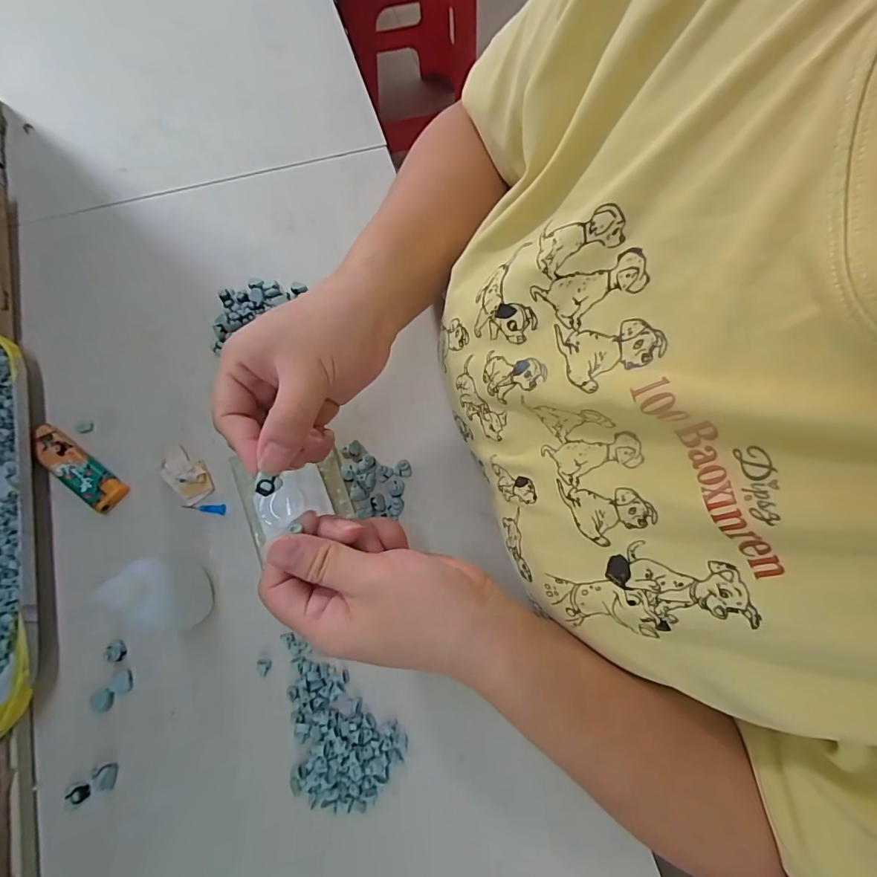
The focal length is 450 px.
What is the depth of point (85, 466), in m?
0.309
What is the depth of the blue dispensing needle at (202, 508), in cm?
31.2
